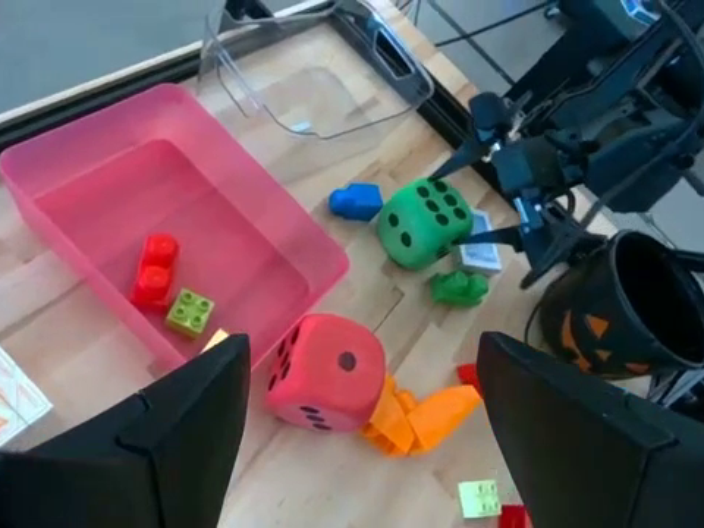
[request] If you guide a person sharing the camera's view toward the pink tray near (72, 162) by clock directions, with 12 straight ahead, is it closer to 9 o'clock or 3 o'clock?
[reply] 9 o'clock
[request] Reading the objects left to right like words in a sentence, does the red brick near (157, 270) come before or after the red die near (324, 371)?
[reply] before
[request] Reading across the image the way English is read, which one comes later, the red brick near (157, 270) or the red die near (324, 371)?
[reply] the red die
